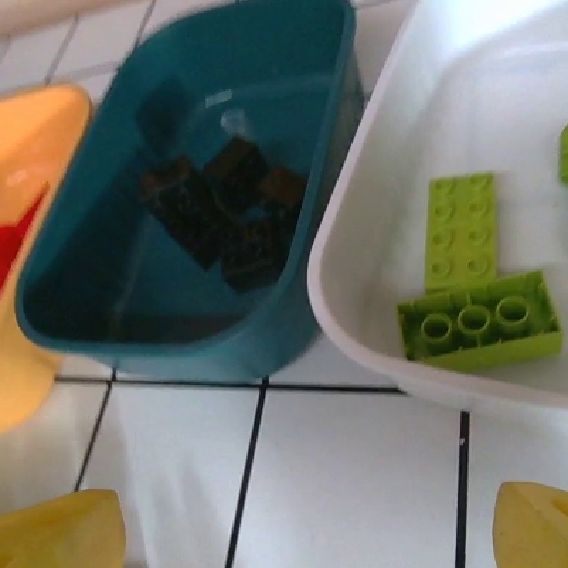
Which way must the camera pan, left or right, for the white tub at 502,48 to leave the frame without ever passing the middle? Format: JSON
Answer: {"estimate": "left"}
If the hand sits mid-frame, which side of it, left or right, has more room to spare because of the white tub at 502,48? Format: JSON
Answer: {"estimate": "left"}
